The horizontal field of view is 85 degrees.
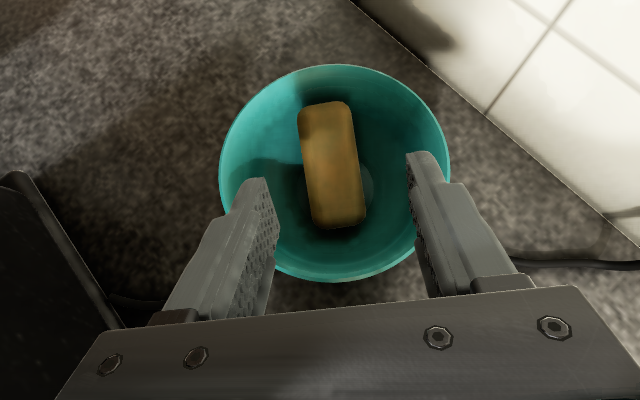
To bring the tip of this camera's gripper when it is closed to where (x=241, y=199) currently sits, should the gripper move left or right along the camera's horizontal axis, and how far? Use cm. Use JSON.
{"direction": "left", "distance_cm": 3.9}

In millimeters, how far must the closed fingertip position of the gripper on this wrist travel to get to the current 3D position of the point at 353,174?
68

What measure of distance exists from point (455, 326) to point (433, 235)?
40 millimetres

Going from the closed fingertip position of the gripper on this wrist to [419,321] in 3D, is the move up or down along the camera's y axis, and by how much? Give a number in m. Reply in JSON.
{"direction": "down", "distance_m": 0.024}

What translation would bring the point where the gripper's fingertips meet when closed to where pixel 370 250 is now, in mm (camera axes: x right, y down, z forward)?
(25, 36, 71)

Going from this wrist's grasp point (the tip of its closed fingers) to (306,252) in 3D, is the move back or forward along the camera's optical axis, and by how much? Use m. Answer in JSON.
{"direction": "forward", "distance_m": 0.076}

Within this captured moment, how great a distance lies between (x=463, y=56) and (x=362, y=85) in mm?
81

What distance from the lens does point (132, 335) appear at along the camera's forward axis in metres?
0.072

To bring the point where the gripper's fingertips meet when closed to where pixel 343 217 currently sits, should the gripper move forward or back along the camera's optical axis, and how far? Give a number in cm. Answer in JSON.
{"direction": "forward", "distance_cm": 6.6}

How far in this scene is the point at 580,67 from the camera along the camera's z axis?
0.184 metres

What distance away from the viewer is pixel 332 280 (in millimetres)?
187

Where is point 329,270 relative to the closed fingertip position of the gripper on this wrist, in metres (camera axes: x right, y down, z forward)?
(-0.003, 0.044, 0.047)

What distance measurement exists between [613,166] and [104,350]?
267 mm

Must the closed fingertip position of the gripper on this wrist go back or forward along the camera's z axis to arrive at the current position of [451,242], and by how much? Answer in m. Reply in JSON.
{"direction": "back", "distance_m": 0.062}

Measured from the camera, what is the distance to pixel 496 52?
222 millimetres

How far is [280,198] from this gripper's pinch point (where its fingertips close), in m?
0.102

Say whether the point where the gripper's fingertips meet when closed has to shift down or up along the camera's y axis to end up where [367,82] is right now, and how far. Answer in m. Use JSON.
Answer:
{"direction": "up", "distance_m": 0.073}

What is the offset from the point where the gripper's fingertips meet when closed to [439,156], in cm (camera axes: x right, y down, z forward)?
(6.2, -2.2, 5.0)

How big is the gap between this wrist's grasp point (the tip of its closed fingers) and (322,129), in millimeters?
77

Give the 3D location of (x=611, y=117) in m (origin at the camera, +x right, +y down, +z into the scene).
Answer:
(0.159, -0.045, 0.190)
